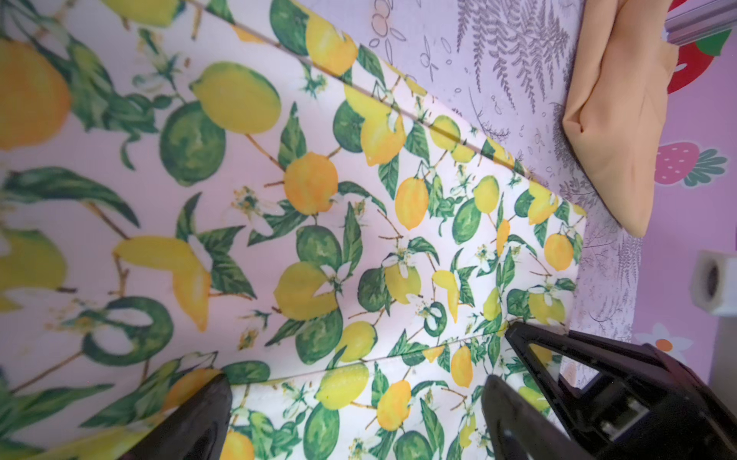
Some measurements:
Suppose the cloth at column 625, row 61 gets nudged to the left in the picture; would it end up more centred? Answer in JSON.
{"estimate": "yes"}
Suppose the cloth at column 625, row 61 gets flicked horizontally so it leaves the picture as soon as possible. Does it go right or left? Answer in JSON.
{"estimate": "right"}
